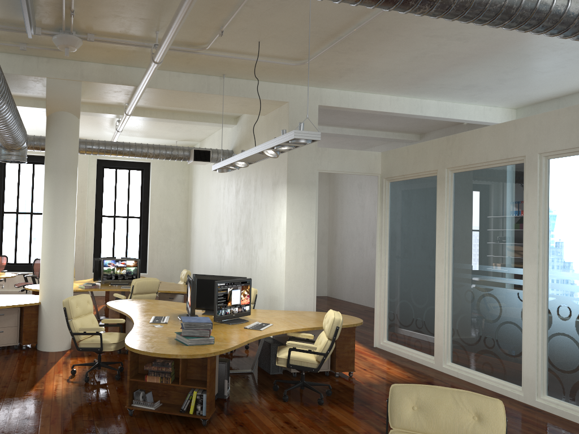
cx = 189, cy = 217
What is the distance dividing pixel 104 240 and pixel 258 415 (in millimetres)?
17477

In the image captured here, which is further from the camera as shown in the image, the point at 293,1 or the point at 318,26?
the point at 318,26

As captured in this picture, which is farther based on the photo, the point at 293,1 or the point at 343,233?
the point at 343,233

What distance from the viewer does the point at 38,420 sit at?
4.91m

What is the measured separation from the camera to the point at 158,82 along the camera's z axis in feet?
25.9

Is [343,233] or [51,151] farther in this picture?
[343,233]

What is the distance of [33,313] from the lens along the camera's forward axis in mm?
7800

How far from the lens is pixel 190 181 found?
49.0 feet

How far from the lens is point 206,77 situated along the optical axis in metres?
8.08

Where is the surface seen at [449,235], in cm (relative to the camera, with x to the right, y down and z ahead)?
(376, 27, 724)

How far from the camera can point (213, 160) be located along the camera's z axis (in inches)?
435

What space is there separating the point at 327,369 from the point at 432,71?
4.70 meters

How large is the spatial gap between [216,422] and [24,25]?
206 inches

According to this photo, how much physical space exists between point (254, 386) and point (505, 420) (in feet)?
12.2

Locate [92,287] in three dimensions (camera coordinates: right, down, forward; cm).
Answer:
(-191, 140, 987)

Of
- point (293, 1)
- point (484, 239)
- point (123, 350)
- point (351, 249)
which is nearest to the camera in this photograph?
point (293, 1)

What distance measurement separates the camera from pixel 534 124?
594 centimetres

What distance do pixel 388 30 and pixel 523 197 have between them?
103 inches

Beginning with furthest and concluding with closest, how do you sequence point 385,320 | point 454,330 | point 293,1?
point 385,320 > point 454,330 > point 293,1

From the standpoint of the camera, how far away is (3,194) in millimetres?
14127

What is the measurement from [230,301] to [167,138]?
7.88 metres

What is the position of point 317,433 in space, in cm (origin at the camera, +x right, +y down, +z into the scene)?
(123, 208, 480)

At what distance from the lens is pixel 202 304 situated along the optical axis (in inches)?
282
